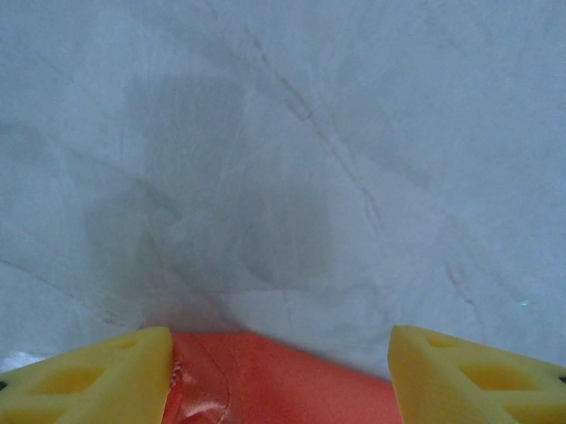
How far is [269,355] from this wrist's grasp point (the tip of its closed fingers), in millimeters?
24

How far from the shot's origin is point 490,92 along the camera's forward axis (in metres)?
0.114

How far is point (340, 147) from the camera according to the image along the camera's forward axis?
0.350ft

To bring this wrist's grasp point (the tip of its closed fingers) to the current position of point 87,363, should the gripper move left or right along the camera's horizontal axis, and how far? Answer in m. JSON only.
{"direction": "left", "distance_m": 0.039}

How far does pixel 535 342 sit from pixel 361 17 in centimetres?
15.3

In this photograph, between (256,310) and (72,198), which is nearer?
(72,198)

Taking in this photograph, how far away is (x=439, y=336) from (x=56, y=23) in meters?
0.118

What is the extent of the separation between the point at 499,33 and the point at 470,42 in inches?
0.43

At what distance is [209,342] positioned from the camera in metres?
0.108

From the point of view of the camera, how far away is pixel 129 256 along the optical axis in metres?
0.100

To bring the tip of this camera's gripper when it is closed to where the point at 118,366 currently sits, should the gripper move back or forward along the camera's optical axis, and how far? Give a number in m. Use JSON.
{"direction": "back", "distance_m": 0.024}

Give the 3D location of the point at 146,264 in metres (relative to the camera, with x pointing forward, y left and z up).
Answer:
(0.102, 0.039, -0.015)

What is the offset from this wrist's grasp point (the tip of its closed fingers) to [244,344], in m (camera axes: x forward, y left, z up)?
(0.018, 0.011, -0.007)

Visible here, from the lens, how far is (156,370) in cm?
8.2

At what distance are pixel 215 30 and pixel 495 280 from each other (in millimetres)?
135

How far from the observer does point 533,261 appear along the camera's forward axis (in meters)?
0.138

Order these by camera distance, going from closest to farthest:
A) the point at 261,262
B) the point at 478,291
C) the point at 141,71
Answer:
1. the point at 141,71
2. the point at 261,262
3. the point at 478,291

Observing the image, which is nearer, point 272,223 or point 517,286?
point 272,223

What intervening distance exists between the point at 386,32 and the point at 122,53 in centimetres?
7.4

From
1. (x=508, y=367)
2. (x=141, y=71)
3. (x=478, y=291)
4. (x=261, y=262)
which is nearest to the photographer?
(x=508, y=367)

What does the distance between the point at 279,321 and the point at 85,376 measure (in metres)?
0.062

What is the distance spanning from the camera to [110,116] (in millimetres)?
90

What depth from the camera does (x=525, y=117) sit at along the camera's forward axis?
4.73 inches

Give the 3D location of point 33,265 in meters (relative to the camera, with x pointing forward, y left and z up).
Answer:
(0.094, 0.067, -0.014)

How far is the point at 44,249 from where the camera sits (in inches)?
3.70

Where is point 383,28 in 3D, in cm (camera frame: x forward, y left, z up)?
(10.1, -3.1, 5.4)
